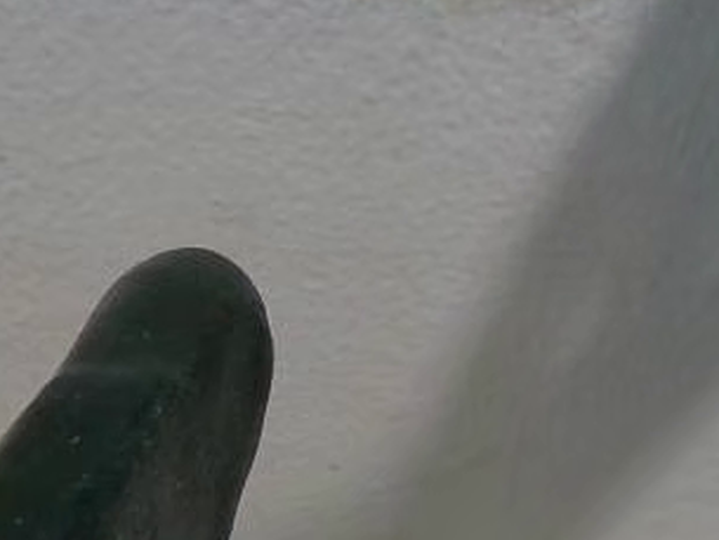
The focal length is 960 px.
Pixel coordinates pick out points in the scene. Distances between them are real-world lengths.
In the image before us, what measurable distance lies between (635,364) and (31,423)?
0.195 m

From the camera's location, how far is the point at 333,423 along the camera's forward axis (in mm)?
250

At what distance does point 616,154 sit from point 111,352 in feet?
0.454

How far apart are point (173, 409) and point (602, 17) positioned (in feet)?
0.422

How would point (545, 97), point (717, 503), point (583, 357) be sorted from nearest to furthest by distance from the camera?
1. point (545, 97)
2. point (583, 357)
3. point (717, 503)

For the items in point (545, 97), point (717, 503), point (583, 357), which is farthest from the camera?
point (717, 503)

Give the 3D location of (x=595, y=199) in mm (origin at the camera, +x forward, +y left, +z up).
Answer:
(203, -51, 15)

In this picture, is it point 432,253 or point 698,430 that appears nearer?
point 432,253

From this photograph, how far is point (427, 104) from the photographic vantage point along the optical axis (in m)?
0.186

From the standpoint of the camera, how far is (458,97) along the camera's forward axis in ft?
0.606

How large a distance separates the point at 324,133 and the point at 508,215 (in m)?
0.044

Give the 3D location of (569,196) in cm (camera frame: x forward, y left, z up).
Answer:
(20.2, -4.5, 1.5)

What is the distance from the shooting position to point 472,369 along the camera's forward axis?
0.238m

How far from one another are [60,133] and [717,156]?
0.131 meters

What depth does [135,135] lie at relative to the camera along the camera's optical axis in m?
0.189

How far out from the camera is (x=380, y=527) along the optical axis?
0.284 m

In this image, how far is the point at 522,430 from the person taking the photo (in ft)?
0.845

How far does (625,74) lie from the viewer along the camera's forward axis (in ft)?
0.598

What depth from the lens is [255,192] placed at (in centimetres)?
19.9

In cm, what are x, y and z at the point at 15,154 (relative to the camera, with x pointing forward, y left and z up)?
(19.1, 6.3, 2.1)

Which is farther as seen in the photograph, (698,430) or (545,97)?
(698,430)

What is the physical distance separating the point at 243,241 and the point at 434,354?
0.185ft
